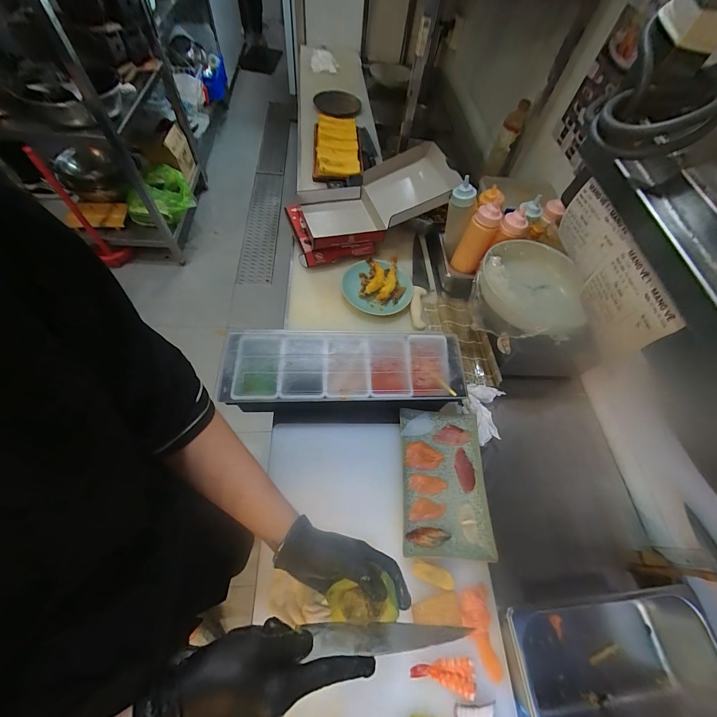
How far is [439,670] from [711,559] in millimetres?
499

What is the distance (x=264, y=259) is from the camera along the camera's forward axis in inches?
76.22

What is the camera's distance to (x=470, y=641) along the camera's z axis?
479mm

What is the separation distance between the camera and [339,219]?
89.7 centimetres

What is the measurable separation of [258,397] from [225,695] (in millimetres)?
393

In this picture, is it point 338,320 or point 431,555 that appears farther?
point 338,320

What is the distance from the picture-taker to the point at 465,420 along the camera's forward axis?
2.141 ft

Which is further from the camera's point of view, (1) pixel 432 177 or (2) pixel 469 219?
(1) pixel 432 177

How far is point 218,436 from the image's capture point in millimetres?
397

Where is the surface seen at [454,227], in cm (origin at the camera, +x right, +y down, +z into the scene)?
(25.8, -35.1, 82.1)

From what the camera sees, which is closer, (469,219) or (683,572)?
(683,572)

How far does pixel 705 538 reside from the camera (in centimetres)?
53.0

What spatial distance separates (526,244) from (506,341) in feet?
0.741

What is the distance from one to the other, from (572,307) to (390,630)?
671 mm

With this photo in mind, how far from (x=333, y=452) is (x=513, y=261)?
1.943 feet

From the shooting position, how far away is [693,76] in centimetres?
23.6

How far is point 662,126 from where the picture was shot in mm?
206

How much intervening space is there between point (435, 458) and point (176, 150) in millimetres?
2211

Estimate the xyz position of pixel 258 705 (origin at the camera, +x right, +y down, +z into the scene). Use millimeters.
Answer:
(-85, 296, 261)

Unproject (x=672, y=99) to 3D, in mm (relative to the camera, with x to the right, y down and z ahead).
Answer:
(251, -207, 244)

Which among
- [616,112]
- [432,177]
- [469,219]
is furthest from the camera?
[432,177]

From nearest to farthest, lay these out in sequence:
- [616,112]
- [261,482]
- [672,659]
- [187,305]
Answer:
[616,112] → [261,482] → [672,659] → [187,305]

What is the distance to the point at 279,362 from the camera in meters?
0.603
